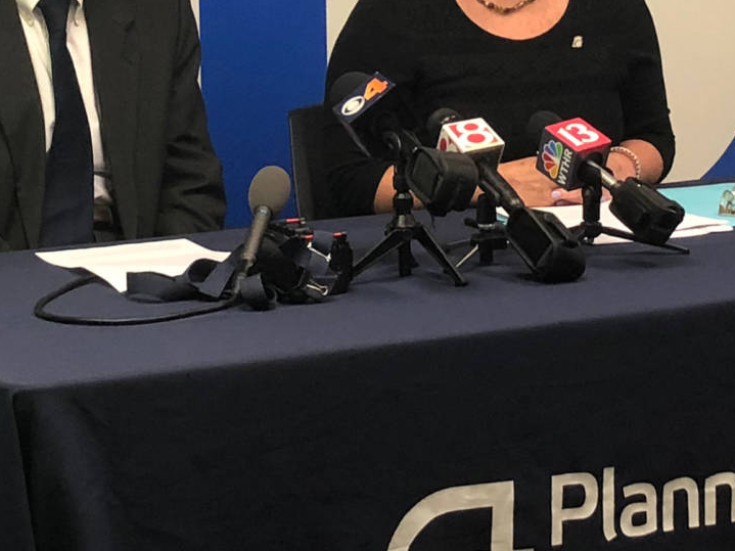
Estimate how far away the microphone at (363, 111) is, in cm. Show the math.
Edges: (379, 73), (379, 161)
Physical size across the view ≈ 10.6 cm
Size in the image = 161 - 73 = 88 px
Focal length ≈ 1720 px
Distance = focal length × physical size / size in the image = 1720 × 10.6 / 88 = 207.2 cm
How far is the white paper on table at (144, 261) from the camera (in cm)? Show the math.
Edges: (65, 268), (229, 252)
Physical size across the view ≈ 21.0 cm
Size in the image = √((229 - 65)² + (268 - 252)²) = 165 px
Distance = focal length × physical size / size in the image = 1720 × 21.0 / 165 = 218.9 cm
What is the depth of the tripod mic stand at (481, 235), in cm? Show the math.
Edges: (479, 193), (460, 269)
Physical size across the view ≈ 9.6 cm
Size in the image = √((479 - 460)² + (269 - 193)²) = 78 px
Distance = focal length × physical size / size in the image = 1720 × 9.6 / 78 = 211.7 cm
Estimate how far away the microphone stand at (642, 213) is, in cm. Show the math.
Edges: (581, 205), (684, 214)
Physical size across the view ≈ 13.1 cm
Size in the image = √((684 - 581)² + (214 - 205)²) = 103 px
Distance = focal length × physical size / size in the image = 1720 × 13.1 / 103 = 218.8 cm
